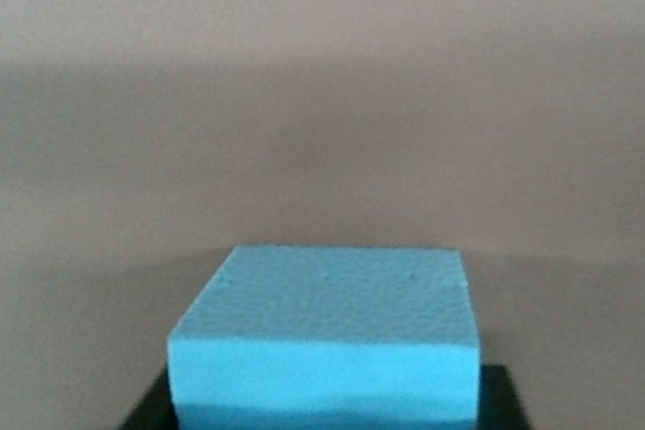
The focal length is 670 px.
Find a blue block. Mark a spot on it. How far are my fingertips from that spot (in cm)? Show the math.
Where the fingertips would meet: at (337, 414), depth ≈ 16.4 cm
Blue block: at (326, 361), depth ≈ 11.8 cm
Forward = object depth − fingertip depth = 11.8 − 16.4 = -4.6 cm
Right of the fingertips ≈ 0.1 cm
Down from the fingertips ≈ -2.7 cm
Straight-line distance = √(forward² + right² + down²) = √((-4.6)² + 0.1² + (-2.7)²) = 5.3 cm
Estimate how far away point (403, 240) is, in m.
0.18
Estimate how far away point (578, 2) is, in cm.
15.5
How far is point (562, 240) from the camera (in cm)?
17.5
